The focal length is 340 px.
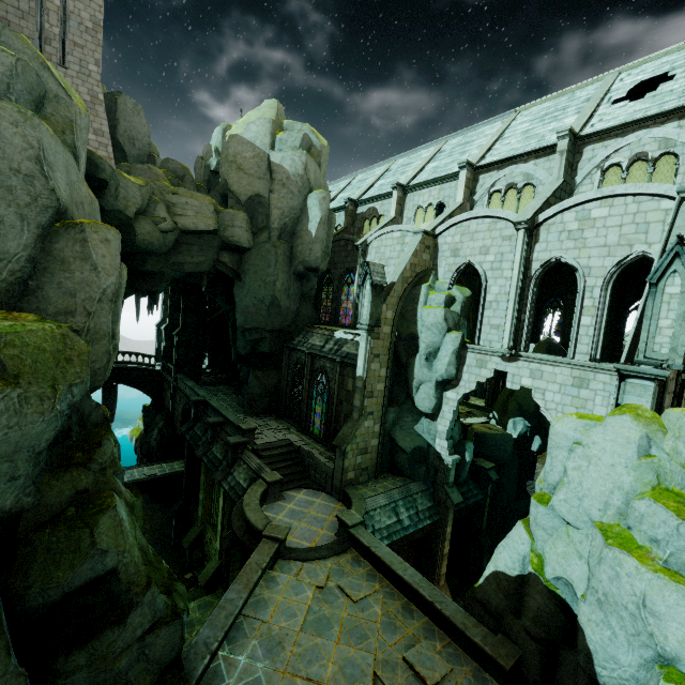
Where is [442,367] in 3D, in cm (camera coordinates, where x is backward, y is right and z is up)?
(-1897, 554, -139)

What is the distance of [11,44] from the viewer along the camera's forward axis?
1041 cm

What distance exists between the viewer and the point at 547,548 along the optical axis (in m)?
10.4

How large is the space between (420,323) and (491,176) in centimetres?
1093

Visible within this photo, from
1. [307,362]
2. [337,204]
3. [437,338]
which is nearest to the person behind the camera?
[437,338]

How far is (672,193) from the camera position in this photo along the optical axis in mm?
12586

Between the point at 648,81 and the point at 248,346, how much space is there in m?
30.3

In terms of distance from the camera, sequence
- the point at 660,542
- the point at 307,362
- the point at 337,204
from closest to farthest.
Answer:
1. the point at 660,542
2. the point at 307,362
3. the point at 337,204

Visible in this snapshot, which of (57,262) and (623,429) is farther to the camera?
(57,262)

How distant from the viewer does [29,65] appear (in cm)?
985

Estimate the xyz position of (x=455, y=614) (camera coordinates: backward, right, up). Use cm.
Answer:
(-1129, 372, -898)

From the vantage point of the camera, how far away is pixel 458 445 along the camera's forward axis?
67.9 feet

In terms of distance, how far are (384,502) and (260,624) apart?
29.0ft

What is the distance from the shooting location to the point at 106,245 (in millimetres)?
10719

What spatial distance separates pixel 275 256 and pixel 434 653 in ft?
71.3

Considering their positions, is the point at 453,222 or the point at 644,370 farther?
the point at 453,222

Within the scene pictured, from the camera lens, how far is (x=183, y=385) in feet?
110

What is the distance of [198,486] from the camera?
90.8ft

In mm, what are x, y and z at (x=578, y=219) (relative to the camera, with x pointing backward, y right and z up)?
(-15023, 10352, 5376)

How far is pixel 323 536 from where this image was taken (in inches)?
618

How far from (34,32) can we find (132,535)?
2488 cm

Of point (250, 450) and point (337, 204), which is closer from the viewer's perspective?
point (250, 450)

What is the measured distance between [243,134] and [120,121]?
1097cm
